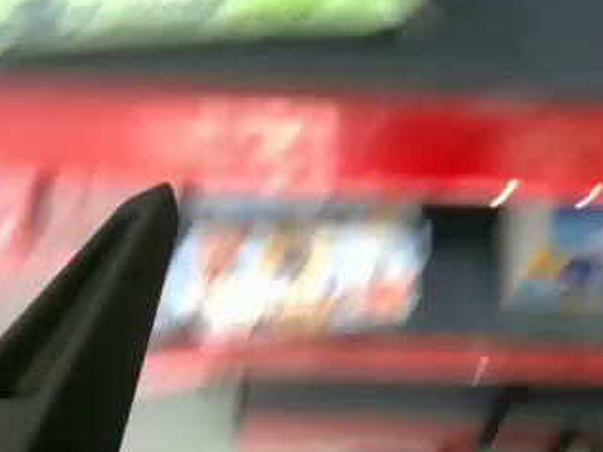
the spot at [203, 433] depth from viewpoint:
43.7 in
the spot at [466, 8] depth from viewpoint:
9.4 in
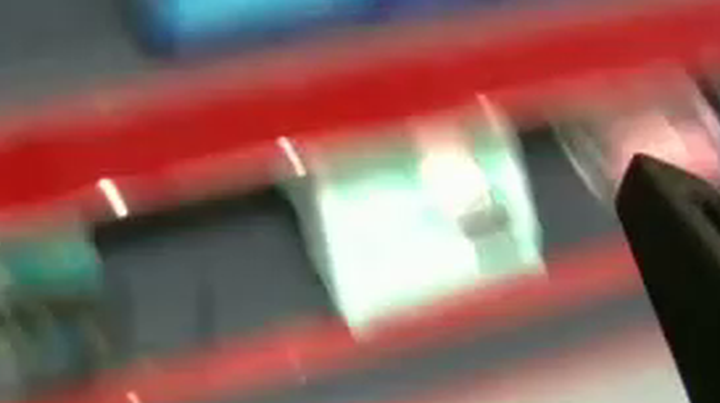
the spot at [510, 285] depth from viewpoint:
28.8 in
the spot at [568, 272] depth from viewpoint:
30.7 in
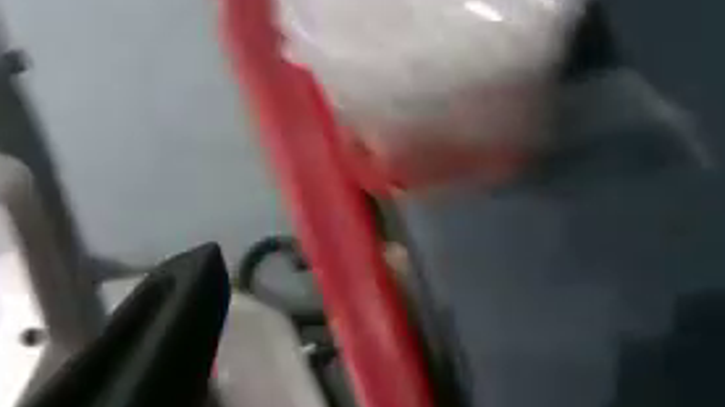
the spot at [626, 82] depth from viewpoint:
9.8 in
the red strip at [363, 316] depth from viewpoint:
9.4 in
